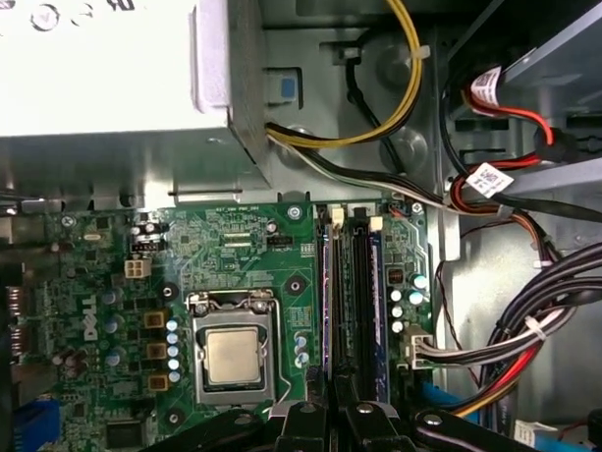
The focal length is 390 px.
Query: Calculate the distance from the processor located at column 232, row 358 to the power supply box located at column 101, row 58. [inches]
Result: Roughly 7.0 in in a straight line.
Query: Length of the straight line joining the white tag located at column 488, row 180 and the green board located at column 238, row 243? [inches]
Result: About 5.4 in apart.
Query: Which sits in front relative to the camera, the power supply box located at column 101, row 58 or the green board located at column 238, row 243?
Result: The power supply box is closer to the camera.
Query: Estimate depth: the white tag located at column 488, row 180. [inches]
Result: I'd say 6.3 in.
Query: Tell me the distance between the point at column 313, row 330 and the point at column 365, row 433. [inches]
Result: 5.6 in
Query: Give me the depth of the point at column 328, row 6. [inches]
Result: It's about 8.6 in away.
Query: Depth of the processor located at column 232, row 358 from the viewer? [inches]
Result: I'd say 8.9 in.
